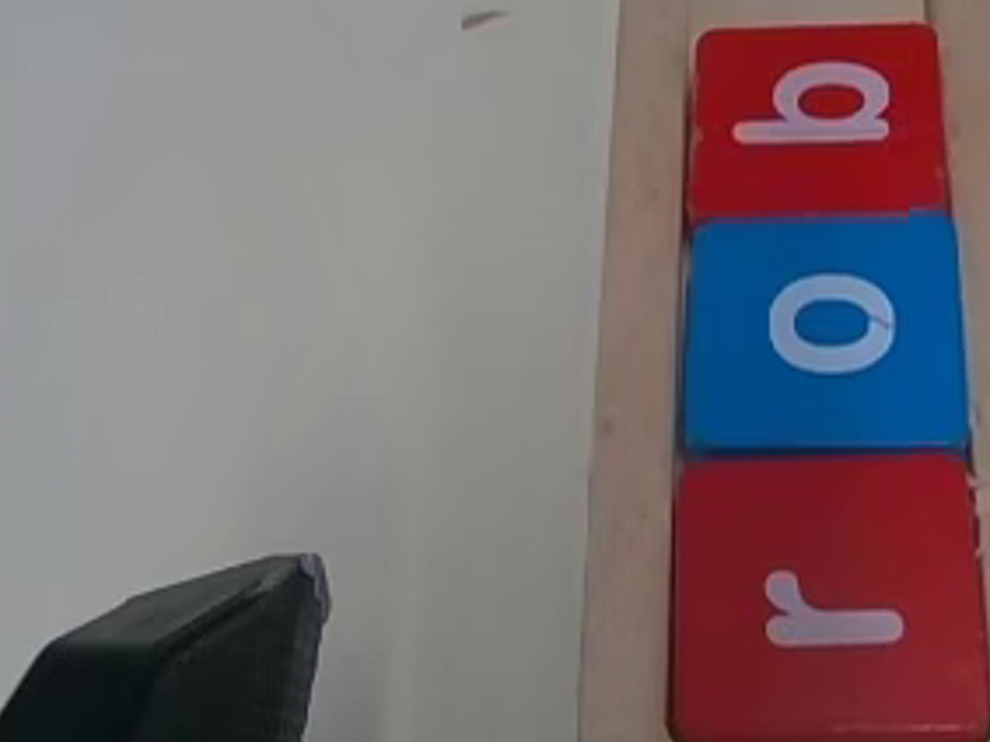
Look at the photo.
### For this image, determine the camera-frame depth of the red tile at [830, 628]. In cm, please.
Estimated at 13.8cm.

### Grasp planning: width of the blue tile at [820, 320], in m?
I'd say 0.030m.

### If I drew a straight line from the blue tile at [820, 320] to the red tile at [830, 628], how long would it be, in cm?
Best guess: 3.7cm.

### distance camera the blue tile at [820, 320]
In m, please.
Roughly 0.155m.

